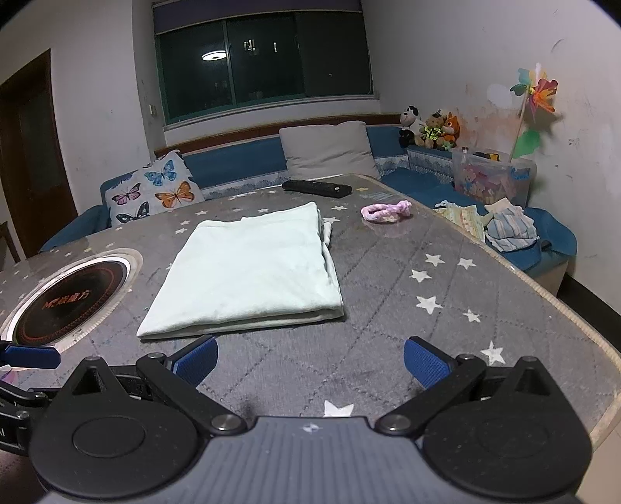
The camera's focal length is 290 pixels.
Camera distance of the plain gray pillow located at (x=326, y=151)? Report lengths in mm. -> 1778 mm.
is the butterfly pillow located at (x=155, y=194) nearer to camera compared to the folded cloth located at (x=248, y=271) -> No.
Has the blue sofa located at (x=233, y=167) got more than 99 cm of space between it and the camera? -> Yes.
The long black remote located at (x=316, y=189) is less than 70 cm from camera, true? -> Yes.
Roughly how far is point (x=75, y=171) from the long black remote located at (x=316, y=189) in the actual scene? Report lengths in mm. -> 2246 mm.
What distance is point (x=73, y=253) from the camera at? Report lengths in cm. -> 49.6 cm.
